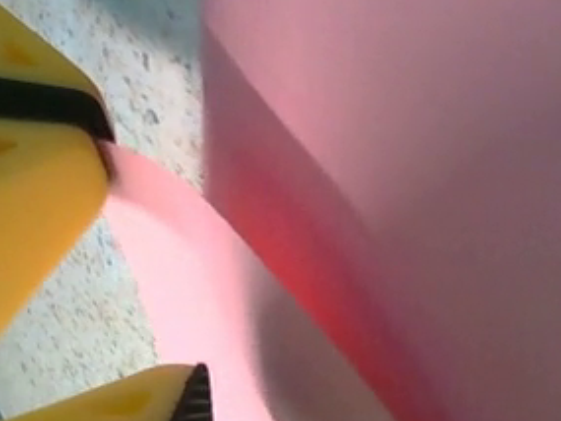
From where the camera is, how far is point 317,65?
106 millimetres

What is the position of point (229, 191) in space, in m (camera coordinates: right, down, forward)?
(-0.009, -0.004, 0.141)

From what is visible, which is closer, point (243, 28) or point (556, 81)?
point (556, 81)

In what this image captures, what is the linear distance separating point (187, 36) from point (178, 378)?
0.071m

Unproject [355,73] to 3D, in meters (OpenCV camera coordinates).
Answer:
(0.010, -0.018, 0.100)

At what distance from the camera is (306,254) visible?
0.122 meters

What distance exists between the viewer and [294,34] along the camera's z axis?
109 mm

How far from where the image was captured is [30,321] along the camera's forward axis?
11.97 inches

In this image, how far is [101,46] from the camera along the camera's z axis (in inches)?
6.76

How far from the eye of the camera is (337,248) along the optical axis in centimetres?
11.3

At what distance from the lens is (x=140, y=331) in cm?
20.3

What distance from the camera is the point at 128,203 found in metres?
0.117

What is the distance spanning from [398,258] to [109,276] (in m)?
0.125

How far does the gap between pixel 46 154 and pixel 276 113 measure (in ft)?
0.115

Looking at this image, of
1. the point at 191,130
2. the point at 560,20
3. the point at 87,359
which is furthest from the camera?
the point at 87,359

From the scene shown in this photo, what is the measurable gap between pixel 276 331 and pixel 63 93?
0.155ft

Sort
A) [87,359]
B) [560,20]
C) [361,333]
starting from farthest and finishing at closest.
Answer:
[87,359] → [361,333] → [560,20]

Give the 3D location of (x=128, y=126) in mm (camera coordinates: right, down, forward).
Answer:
(-34, -19, 172)

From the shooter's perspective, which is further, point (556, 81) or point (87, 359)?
point (87, 359)

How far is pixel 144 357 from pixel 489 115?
14.4cm

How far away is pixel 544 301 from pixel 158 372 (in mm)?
43

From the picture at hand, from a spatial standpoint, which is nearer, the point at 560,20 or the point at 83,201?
the point at 560,20

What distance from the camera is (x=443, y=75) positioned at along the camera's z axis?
0.086 meters
